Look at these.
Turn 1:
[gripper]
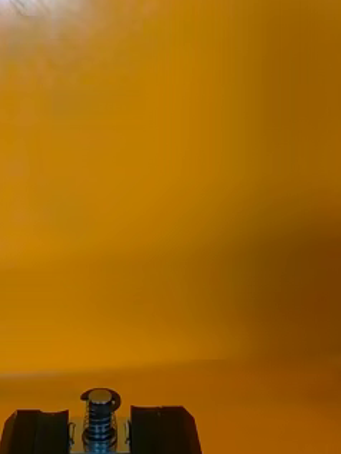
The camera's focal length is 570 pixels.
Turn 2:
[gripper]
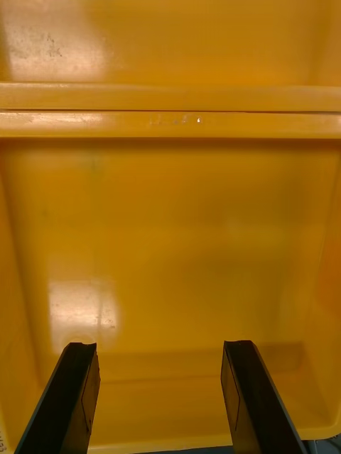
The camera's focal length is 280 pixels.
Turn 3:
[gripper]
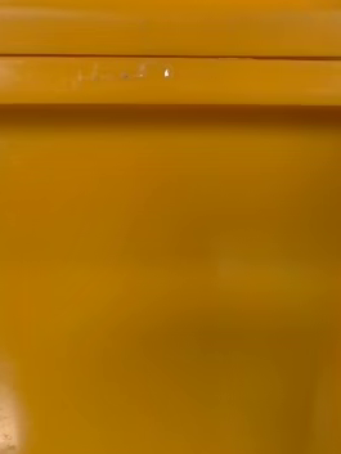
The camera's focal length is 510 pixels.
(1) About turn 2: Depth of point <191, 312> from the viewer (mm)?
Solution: 293mm
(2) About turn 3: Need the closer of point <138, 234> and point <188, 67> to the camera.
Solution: point <188, 67>
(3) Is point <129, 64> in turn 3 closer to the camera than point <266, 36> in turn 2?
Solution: yes
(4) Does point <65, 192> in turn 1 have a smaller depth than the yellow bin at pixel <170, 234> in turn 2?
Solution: yes
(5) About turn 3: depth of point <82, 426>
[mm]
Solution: 281mm
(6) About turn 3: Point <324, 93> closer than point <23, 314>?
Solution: yes
